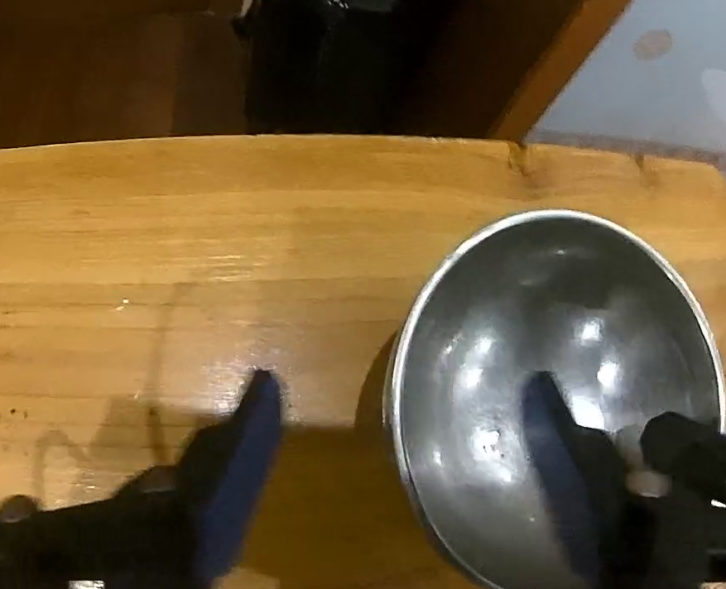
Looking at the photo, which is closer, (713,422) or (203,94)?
(713,422)

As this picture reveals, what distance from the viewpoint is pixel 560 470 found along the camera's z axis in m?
0.086

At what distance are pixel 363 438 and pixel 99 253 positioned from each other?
0.113m

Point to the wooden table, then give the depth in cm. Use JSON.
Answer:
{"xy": [69, 290], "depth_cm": 15.9}

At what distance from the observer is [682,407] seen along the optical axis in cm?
13.8

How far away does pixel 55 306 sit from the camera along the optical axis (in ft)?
0.512

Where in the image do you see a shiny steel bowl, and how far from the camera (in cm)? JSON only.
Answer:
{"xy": [489, 353], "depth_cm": 14.1}

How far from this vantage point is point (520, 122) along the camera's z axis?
56.9 centimetres

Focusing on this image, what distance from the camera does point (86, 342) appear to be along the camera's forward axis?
0.509ft

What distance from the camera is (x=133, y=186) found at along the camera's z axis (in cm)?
17.6

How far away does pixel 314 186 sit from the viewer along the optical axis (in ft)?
0.630

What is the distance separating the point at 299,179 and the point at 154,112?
900mm

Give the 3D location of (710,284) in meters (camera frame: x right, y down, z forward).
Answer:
(0.181, -0.002, 0.221)

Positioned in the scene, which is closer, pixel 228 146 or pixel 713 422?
pixel 713 422

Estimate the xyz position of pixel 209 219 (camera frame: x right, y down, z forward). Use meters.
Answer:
(-0.056, -0.027, 0.179)

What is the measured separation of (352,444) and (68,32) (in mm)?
1247

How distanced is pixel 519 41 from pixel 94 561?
580 millimetres

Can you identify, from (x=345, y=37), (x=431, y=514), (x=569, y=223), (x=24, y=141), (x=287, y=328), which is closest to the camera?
(x=431, y=514)

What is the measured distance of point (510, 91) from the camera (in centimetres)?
53.5
